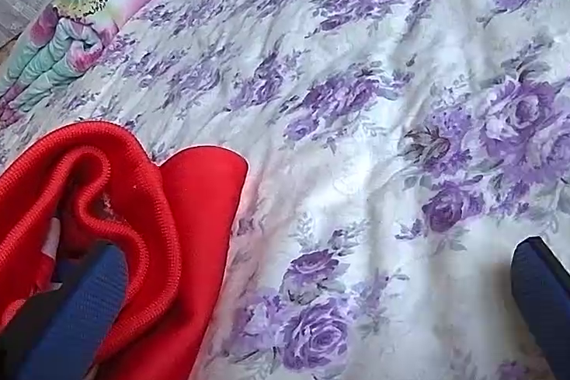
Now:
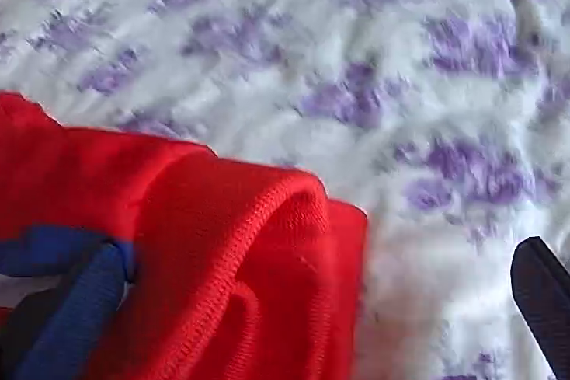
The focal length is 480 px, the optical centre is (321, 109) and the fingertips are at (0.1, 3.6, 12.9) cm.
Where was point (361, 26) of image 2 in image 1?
[272, 25]
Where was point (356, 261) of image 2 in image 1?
[238, 189]
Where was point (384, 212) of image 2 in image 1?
[270, 152]
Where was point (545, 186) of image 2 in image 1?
[402, 81]
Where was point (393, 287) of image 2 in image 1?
[273, 202]
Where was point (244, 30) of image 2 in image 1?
[202, 70]
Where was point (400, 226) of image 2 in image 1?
[280, 157]
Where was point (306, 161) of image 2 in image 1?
[227, 142]
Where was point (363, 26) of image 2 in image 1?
[273, 25]
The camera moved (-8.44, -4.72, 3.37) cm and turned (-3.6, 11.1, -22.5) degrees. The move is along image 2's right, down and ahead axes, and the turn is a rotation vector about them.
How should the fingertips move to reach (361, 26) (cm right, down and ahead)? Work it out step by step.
Same point in image 1: (272, 25)
Lens distortion: small
With the camera's turn undone = (272, 25) rotated by (3.6, -11.1, 22.5) degrees = (220, -41)
Disparity in x = 220 - 361 = -141 px
Pixels from centre = 220 - 321 = -101 px
Depth = (focal length · move right - pixels from centre · move ahead) / disparity = (480 · (-8.44) - (-101) · 3.37) / (-141) = (-4051.2 - (-340.37)) / (-141) = -3710.83 / (-141) = 26.3 cm
Right of the camera = (x - centre x) · depth / focal length = (361 - 321) · 26.3 / 480 = 2.2 cm
Down from the camera = (y - centre y) · depth / focal length = (26 - 109) · 26.3 / 480 = -4.5 cm
Offset = (right, down, depth) - fingertips = (2.2, -4.5, 26.3) - (0.1, 3.6, 12.9) = (2.1, -8.1, 13.4) cm
Between the fingers? no
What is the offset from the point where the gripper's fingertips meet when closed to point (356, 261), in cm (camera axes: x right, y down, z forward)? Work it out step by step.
Same point in image 1: (238, 189)
Lens distortion: small
With the camera's turn undone = (238, 189) rotated by (3.6, -11.1, 22.5) degrees = (121, 104)
Disparity in x = 121 - 356 = -235 px
Pixels from centre = 121 - 321 = -200 px
Depth = (focal length · move right - pixels from centre · move ahead) / disparity = (480 · (-8.44) - (-200) · 3.37) / (-235) = (-4051.2 - (-674)) / (-235) = -3377.2 / (-235) = 14.4 cm
Right of the camera = (x - centre x) · depth / focal length = (356 - 321) · 14.4 / 480 = 1.1 cm
Down from the camera = (y - centre y) · depth / focal length = (261 - 109) · 14.4 / 480 = 4.6 cm
Offset = (right, down, depth) - fingertips = (1.1, 4.6, 14.4) - (0.1, 3.6, 12.9) = (1.0, 1.0, 1.5) cm
Between the fingers? maybe
